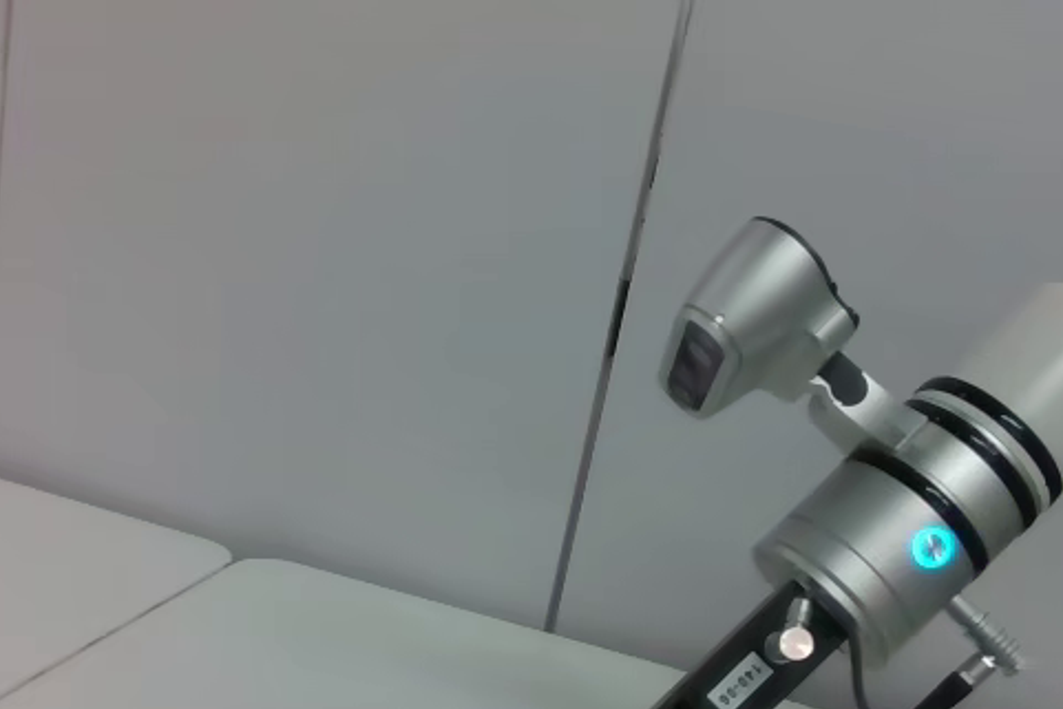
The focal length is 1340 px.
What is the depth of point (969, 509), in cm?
42.7
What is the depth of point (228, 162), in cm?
77.4
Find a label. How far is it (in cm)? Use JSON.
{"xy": [737, 685], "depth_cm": 43.0}
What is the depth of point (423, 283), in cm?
76.3
